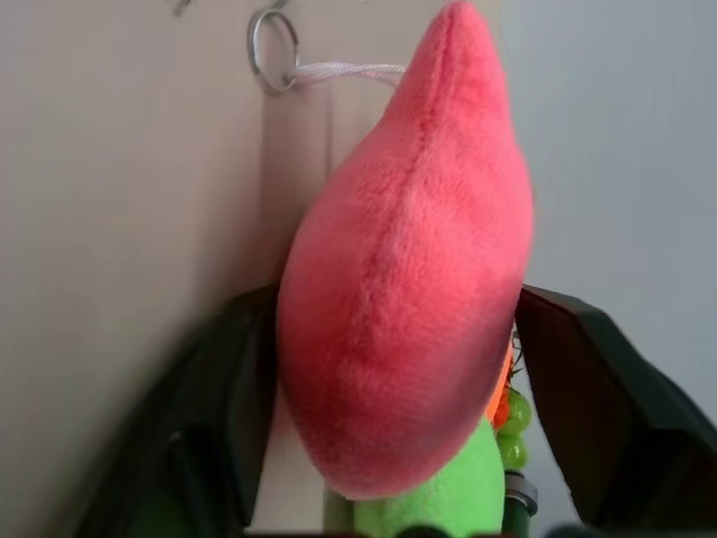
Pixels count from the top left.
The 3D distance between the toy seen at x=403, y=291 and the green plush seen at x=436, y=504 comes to 0.10 m.
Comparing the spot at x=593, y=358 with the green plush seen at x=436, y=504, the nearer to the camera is the spot at x=593, y=358.
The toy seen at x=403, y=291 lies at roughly 0.07 m from the camera.
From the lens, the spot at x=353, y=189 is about 0.08 m away.
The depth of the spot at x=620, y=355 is 0.07 m.
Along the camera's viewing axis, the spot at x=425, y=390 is 0.07 m out.
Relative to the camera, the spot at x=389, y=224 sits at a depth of 0.07 m.
